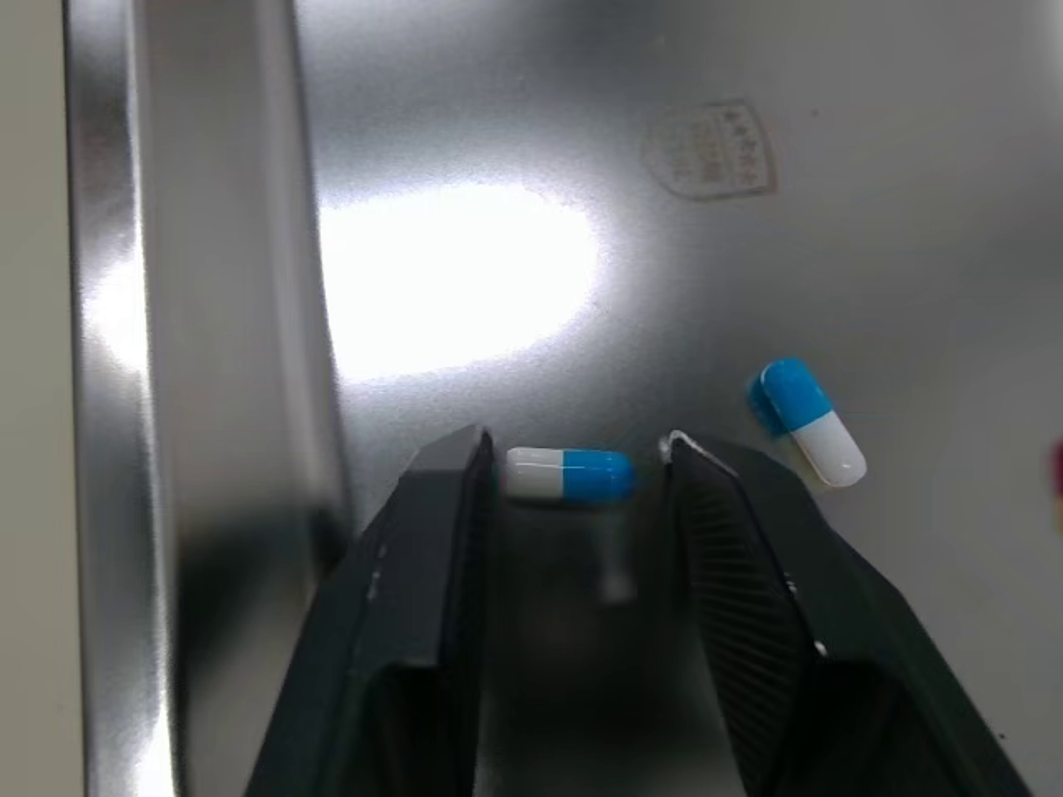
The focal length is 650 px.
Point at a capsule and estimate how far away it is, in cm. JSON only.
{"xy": [540, 474], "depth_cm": 9.9}
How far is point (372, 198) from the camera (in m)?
0.110
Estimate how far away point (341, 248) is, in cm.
10.8
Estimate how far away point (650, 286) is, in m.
0.109
